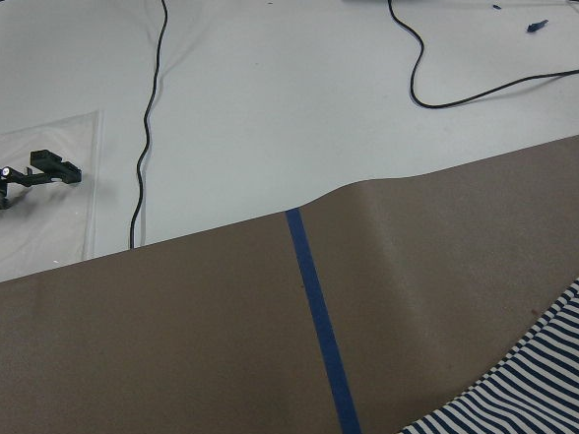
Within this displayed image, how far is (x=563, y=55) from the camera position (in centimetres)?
53.9

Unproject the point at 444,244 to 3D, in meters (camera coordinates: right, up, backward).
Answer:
(0.102, -0.018, -0.302)

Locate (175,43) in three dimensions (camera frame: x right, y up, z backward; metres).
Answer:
(-0.164, 0.250, -0.660)

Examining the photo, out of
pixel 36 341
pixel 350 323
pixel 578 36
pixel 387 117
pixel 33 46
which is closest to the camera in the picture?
pixel 350 323

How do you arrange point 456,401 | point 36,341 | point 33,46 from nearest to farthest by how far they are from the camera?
point 456,401
point 36,341
point 33,46

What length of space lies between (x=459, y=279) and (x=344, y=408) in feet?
0.351

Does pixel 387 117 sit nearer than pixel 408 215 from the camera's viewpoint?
No

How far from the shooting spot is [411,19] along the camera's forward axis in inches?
24.22

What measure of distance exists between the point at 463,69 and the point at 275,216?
351mm

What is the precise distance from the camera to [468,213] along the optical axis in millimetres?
313

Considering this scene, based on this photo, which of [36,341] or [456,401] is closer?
[456,401]

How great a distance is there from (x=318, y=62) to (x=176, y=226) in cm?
28.5

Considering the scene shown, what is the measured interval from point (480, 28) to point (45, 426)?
2.035ft

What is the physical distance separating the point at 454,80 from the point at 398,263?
0.329 meters

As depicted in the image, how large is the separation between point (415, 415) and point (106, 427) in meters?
0.177

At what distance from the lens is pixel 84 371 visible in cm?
28.8

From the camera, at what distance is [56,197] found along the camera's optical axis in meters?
0.519

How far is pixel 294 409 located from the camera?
257mm

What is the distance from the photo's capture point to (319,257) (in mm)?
309

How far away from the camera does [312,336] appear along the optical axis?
280 mm

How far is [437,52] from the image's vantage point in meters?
0.571

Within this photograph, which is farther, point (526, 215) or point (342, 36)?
point (342, 36)

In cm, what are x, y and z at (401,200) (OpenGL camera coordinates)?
(7.9, 1.2, -32.6)
